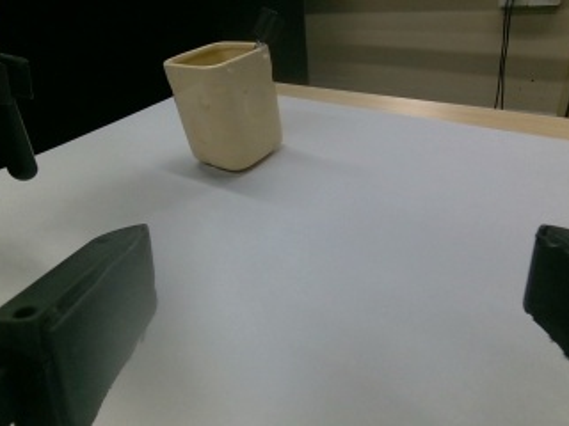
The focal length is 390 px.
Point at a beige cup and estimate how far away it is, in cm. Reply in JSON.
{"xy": [219, 75], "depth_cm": 33.2}
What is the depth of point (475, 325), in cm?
21.4
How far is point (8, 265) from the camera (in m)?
0.32
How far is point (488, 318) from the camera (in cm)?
21.6
